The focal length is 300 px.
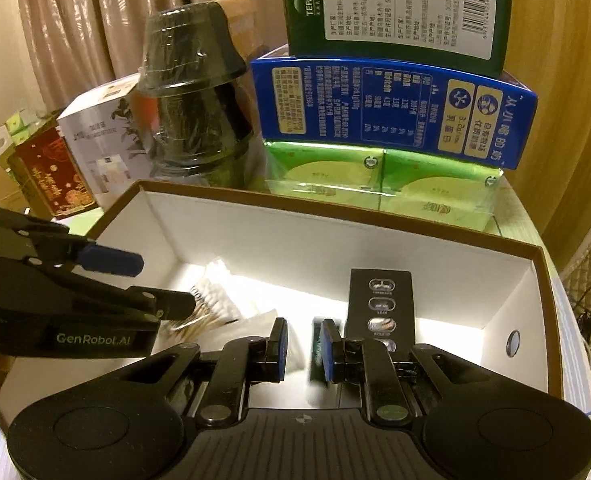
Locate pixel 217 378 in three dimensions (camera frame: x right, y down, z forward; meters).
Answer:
(-0.020, 0.035, 0.070)

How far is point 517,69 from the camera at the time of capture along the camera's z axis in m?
0.336

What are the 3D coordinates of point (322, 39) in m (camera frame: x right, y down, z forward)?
(0.023, -0.180, 0.226)

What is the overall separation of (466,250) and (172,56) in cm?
29.9

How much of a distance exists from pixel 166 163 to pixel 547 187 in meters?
0.722

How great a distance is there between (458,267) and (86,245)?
9.96 inches

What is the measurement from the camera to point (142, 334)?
4.65 inches

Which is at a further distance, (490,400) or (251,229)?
(251,229)

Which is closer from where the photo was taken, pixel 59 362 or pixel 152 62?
pixel 59 362

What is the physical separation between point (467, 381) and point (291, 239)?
0.181 meters

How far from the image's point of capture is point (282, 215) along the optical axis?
21.9 centimetres

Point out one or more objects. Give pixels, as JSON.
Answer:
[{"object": "tube", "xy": [316, 338]}]

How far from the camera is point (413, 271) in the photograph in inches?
8.28

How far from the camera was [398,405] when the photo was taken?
57mm

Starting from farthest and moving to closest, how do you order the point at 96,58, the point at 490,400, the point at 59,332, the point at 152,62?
the point at 96,58, the point at 152,62, the point at 59,332, the point at 490,400

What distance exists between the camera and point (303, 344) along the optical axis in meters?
0.251

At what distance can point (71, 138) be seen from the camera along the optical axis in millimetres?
315

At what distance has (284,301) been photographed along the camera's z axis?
283 millimetres
